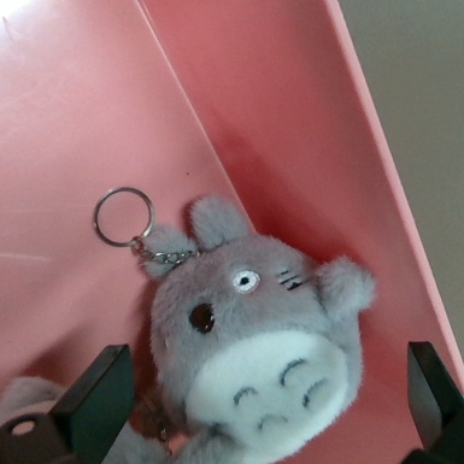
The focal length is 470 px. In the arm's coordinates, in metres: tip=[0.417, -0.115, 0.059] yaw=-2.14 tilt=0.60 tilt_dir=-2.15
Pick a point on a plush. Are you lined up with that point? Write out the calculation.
Plush: pixel (256, 345)
Spot straight below the gripper: (269, 351)
Gap right in the picture ≈ -0.004 m
Gap up in the picture ≈ 0.002 m
Picture right, in the arm's axes = (cos(yaw), sin(yaw)) = (cos(-2.14), sin(-2.14)) = (-0.539, -0.842)
Picture up, in the arm's axes = (-sin(yaw), cos(yaw)) = (0.842, -0.539)
Move = gap right · picture right + gap up · picture up = -0.004 · (-0.539, -0.842) + 0.002 · (0.842, -0.539) = (0.004, 0.002) m
New position = tip + move = (0.417, -0.115) + (0.004, 0.002) = (0.421, -0.113) m
Distance to move = √(0.004² + 0.002²) = 0.004 m
Lined up (within 0.02 m)? 0.004 < 0.02, so yes
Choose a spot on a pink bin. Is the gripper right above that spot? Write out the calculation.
Pink bin: pixel (148, 40)
Spot straight below the gripper: (269, 351)
Gap right in the picture ≈ -0.019 m
Gap up in the picture ≈ 0.114 m
Picture right, in the arm's axes = (cos(yaw), sin(yaw)) = (cos(-2.14), sin(-2.14)) = (-0.539, -0.842)
Picture up, in the arm's axes = (-sin(yaw), cos(yaw)) = (0.842, -0.539)
Move = gap right · picture right + gap up · picture up = -0.019 · (-0.539, -0.842) + 0.114 · (0.842, -0.539) = (0.106, -0.045) m
New position = tip + move = (0.417, -0.115) + (0.106, -0.045) = (0.523, -0.160) m
Distance to move = √(0.106² + (-0.045)²) = 0.115 m
Lined up (within 0.02 m)? 0.115 ≥ 0.02, so no
